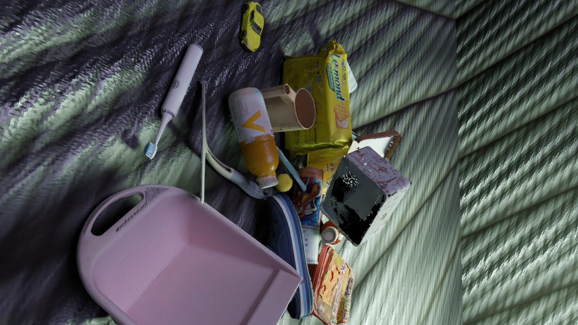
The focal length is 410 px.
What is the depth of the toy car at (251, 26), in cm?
85.6
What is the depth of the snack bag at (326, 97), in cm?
92.1
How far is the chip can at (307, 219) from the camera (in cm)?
94.4
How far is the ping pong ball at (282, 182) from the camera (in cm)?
90.1
